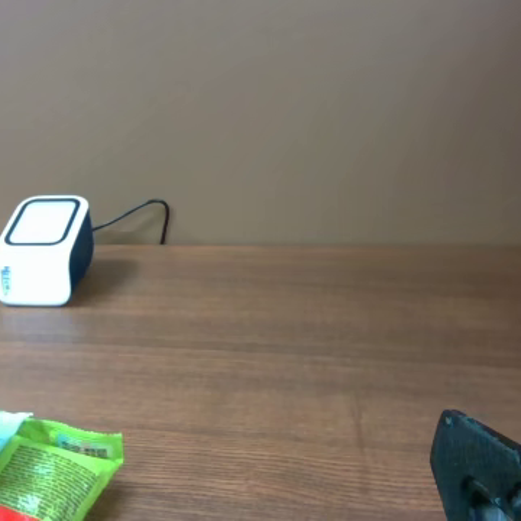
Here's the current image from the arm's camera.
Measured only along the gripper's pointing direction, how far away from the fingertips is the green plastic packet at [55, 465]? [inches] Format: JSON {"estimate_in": 4.8}
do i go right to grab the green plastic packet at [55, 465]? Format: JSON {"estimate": false}
